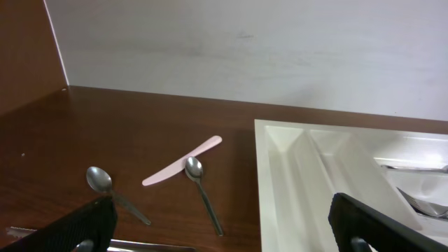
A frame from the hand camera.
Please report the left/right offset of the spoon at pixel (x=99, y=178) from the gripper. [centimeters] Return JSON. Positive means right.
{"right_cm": -17.8}
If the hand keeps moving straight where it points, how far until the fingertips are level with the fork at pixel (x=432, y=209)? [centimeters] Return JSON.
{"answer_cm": 16.5}
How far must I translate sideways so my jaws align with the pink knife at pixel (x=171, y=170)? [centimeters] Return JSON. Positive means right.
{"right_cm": -8.5}
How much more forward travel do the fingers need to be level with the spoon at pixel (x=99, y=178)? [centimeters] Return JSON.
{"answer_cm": 18.4}
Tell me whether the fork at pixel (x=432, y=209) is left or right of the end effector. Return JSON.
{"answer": "right"}
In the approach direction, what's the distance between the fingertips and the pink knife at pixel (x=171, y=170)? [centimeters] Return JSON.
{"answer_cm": 22.5}
